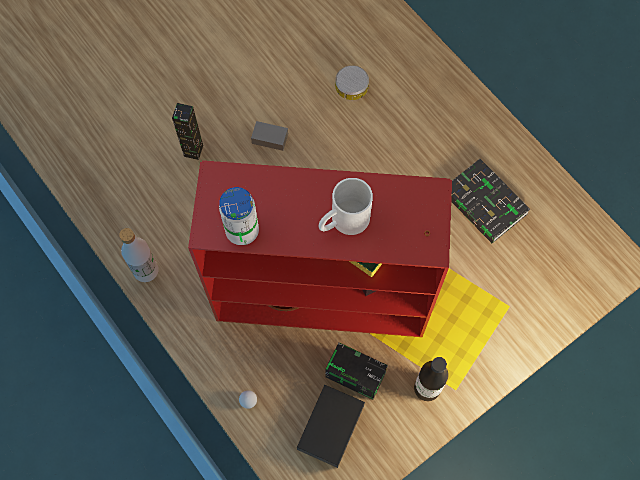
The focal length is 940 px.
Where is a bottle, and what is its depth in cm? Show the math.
Location: (431, 379)
Opposite edges: (419, 372), (444, 385)
Size in pixels = √((444 − 419)² + (385 − 372)²) = 28 px
Actual size ≈ 5.8 cm
Depth = focal length × actual size ÷ size in pixels = 940 × 5.8 ÷ 28 = 194.7 cm
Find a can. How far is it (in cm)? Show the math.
Location: (352, 82)
Opposite edges: (335, 82), (368, 82)
Size in pixels = 368 − 335 = 33 px
Actual size ≈ 8.3 cm
Depth = focal length × actual size ÷ size in pixels = 940 × 8.3 ÷ 33 = 236.4 cm
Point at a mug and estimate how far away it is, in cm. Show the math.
Location: (349, 201)
Opposite edges: (342, 232), (351, 178)
Size in pixels = √((351 − 342)² + (232 − 178)²) = 55 px
Actual size ≈ 10.2 cm
Depth = focal length × actual size ÷ size in pixels = 940 × 10.2 ÷ 55 = 174.3 cm
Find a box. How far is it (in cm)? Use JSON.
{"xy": [187, 131], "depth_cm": 216.6}
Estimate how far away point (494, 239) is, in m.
2.212
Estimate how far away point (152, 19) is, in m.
2.450
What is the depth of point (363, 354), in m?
2.045
